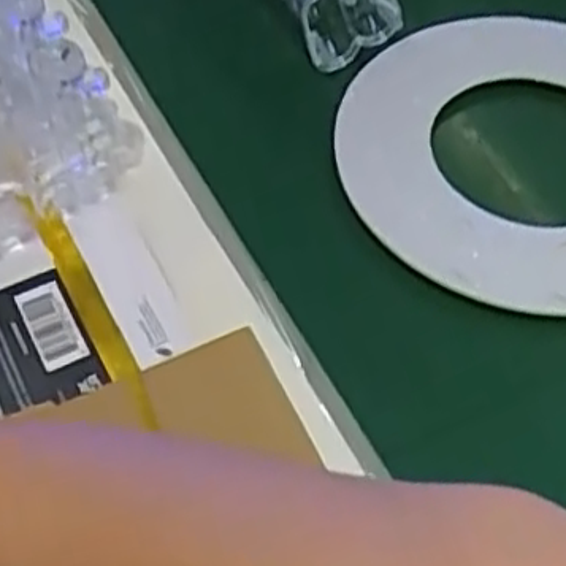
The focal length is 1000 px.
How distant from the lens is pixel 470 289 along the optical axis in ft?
1.492

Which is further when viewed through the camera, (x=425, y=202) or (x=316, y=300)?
(x=316, y=300)

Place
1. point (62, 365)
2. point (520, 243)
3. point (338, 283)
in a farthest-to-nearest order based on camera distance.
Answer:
point (338, 283)
point (520, 243)
point (62, 365)

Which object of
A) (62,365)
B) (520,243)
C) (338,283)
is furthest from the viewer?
(338,283)

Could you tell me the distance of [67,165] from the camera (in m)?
0.443

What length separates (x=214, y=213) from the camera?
1.585 feet

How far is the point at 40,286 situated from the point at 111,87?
0.321 ft

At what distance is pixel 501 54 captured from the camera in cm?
53.0

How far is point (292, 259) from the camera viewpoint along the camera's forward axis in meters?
0.551

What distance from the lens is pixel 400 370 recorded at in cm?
48.7

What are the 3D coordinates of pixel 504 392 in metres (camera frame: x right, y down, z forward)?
(0.100, 0.049, 0.454)

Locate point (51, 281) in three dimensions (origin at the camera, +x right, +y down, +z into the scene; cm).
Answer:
(-10.3, -0.1, 44.4)

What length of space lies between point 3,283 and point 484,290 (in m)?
0.218

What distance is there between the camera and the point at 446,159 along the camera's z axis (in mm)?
501

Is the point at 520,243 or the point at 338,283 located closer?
the point at 520,243

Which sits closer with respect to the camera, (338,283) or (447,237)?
(447,237)

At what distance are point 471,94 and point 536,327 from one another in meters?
0.140

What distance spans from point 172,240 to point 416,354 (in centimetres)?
12.8

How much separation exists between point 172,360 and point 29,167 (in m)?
0.104

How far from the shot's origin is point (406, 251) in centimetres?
46.6

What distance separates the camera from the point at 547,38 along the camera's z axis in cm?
54.7

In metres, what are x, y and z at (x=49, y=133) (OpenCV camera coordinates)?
(-0.104, -0.067, 0.446)

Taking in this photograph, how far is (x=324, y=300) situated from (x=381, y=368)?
5.2cm
